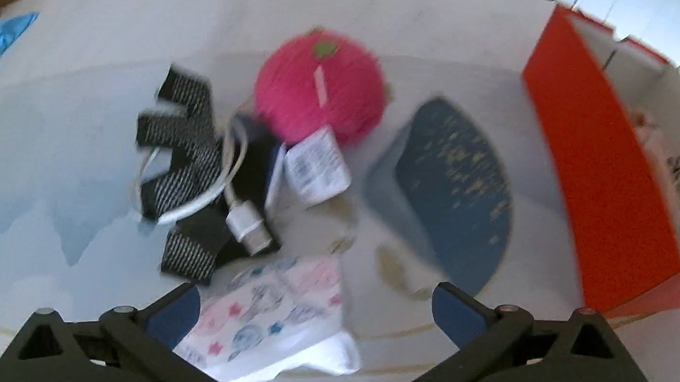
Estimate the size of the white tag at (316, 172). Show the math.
Actual size ≈ 4.6 cm
Opposite edges: (301, 141), (329, 199)
Size in the image = sqrt((329 - 301)^2 + (199 - 141)^2) = 64 px
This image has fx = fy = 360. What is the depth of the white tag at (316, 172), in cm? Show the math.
Distance = focal length * actual size / size in the image = 360 * 4.6 / 64 = 25.9 cm
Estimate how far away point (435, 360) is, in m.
0.205
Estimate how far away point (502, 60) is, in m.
0.368
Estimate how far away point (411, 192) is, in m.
0.268
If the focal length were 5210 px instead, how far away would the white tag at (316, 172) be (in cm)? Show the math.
Distance = focal length * actual size / size in the image = 5210 * 4.6 / 64 = 374.5 cm
